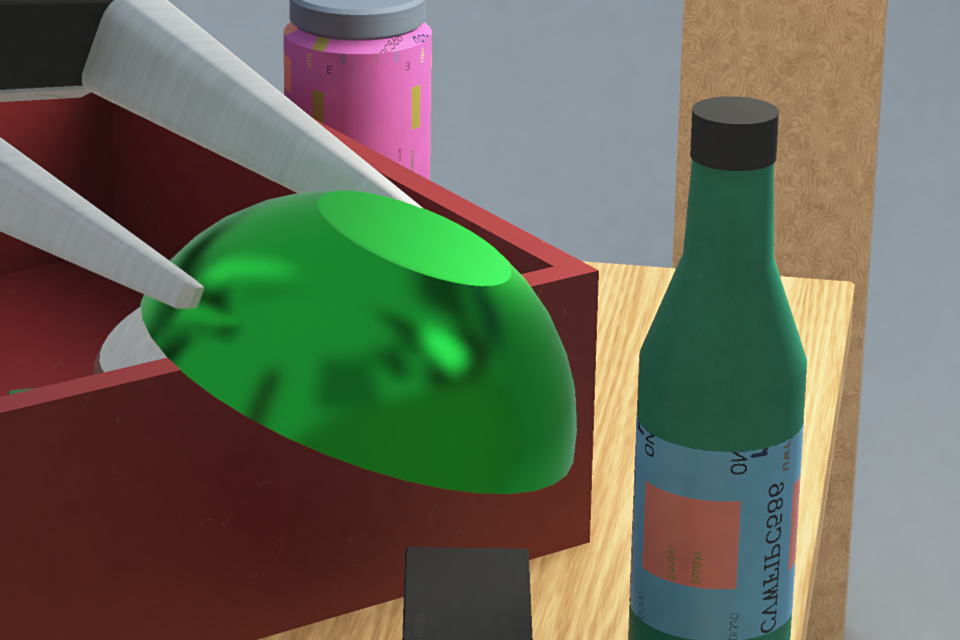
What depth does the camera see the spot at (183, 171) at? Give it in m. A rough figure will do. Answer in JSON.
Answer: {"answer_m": 1.5}
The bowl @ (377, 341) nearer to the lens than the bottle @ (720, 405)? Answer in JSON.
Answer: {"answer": true}
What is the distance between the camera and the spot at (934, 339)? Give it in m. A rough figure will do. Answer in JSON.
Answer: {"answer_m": 3.4}
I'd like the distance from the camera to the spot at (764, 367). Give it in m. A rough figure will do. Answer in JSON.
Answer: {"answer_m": 1.1}
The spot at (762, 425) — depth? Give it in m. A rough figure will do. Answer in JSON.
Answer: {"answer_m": 1.1}
